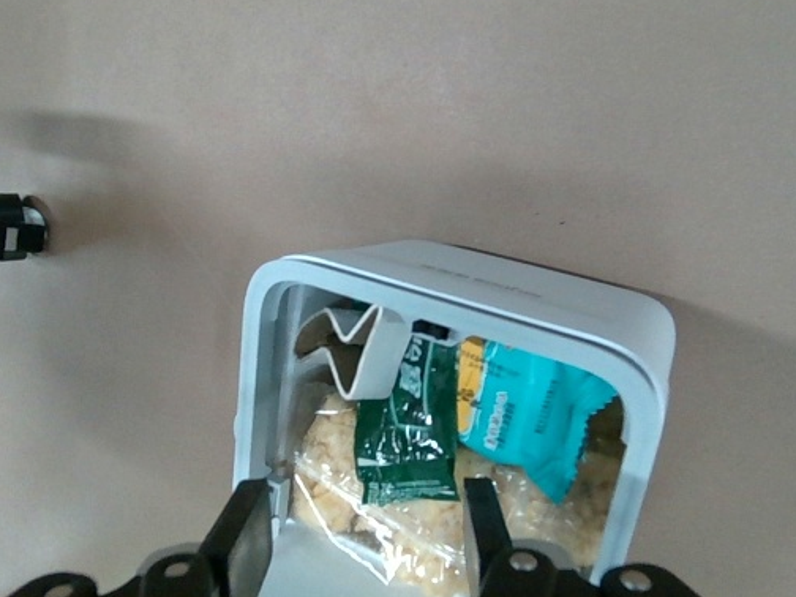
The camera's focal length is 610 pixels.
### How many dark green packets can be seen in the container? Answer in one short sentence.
There is one dark green packet.

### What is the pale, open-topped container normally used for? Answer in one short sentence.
It is normally used for holding and storing things.

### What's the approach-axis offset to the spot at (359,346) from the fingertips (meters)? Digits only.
0.065

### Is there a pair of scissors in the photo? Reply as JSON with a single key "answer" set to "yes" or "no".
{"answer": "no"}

